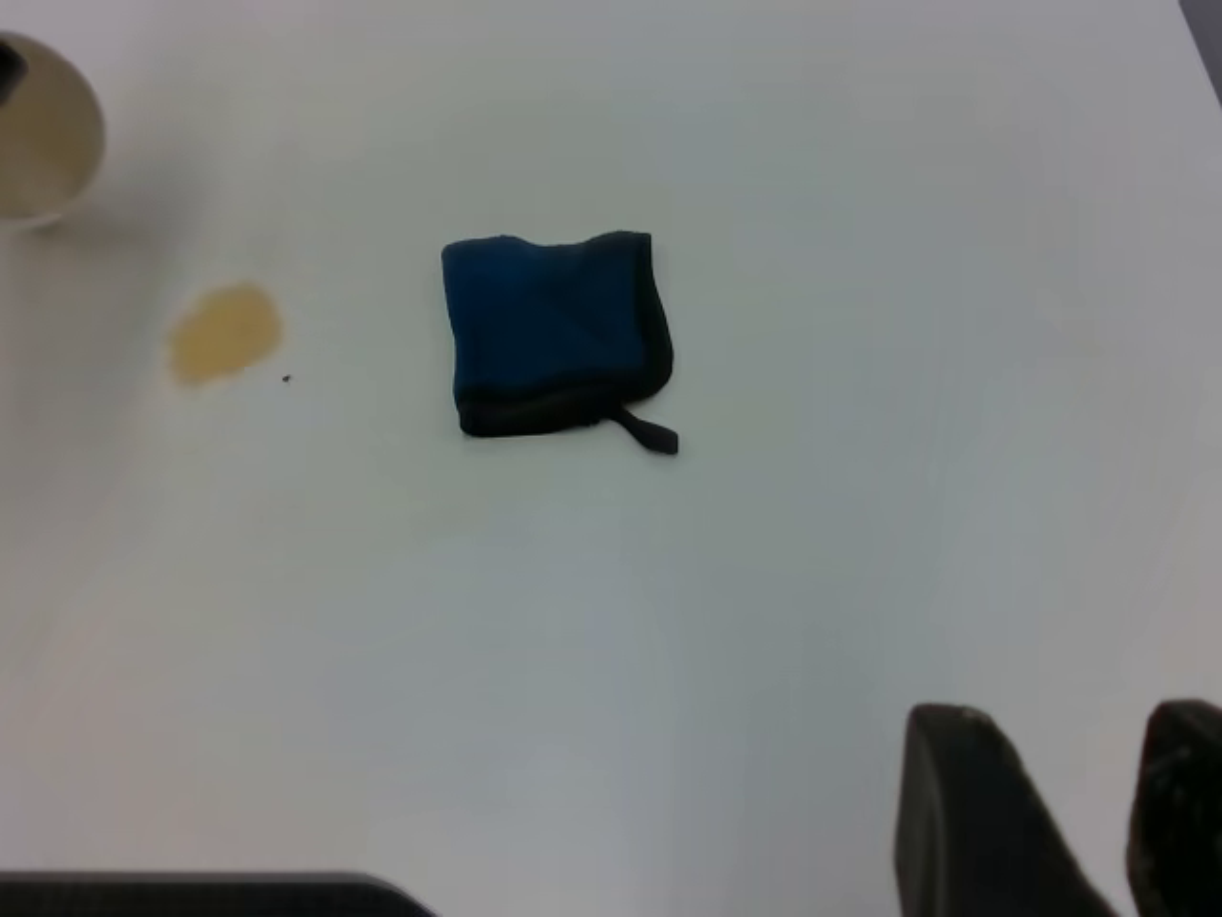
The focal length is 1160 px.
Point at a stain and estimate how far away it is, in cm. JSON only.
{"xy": [226, 333], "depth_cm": 60.6}
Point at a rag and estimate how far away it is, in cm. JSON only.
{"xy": [556, 337], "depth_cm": 57.3}
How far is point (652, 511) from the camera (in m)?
0.531
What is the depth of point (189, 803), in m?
0.469
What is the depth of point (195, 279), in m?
0.627
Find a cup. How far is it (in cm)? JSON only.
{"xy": [37, 136], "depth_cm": 56.3}
